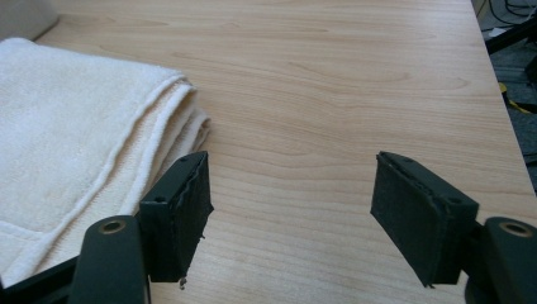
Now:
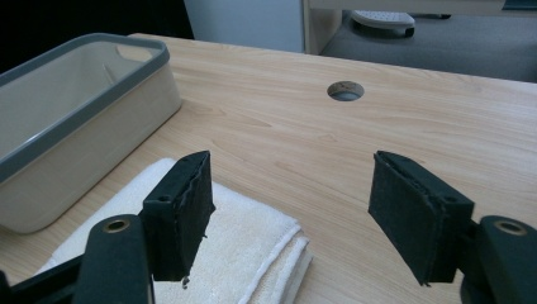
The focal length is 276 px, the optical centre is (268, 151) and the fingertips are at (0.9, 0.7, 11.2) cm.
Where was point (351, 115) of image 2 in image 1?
[254, 4]
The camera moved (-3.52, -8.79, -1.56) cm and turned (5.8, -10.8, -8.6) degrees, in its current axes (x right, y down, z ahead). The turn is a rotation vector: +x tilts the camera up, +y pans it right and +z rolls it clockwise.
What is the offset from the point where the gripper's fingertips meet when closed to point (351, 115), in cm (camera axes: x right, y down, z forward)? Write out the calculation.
Match in image 1: (254, 4)
Lens distortion: small
Without the rotation = (254, 4) rotated by (-5.8, 10.8, 8.6) degrees = (325, 40)
Parallax in y = 40 - 115 = -75 px
Pixels from centre = 40 - 151 = -111 px
Depth = (focal length · move down - pixels from centre · move ahead) / parallax = (276 · (-8.79) - (-111) · (-1.56)) / (-75) = (-2426.04 - 173.16) / (-75) = -2599.2 / (-75) = 34.7 cm
Right of the camera = (x - centre x) · depth / focal length = (351 - 268) · 34.7 / 276 = 10.4 cm
Down from the camera = (y - centre y) · depth / focal length = (115 - 151) · 34.7 / 276 = -4.5 cm
Offset = (right, down, depth) - fingertips = (10.4, -4.5, 34.7) - (0.9, 0.7, 11.2) = (9.5, -5.2, 23.5) cm
Between the fingers? no
